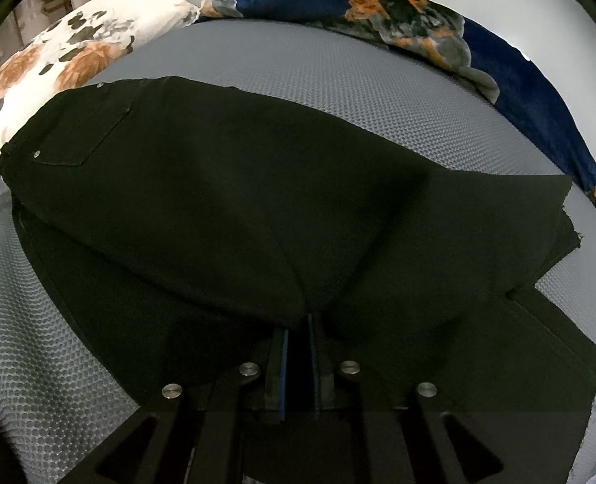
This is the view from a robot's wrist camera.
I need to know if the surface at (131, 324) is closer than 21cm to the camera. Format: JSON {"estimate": true}
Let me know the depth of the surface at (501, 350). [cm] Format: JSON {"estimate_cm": 10.0}
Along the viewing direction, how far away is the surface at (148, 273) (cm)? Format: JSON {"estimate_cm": 12.1}
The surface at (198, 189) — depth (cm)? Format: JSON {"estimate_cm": 14.0}
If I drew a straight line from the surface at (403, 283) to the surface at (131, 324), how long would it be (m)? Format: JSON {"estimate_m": 0.146}
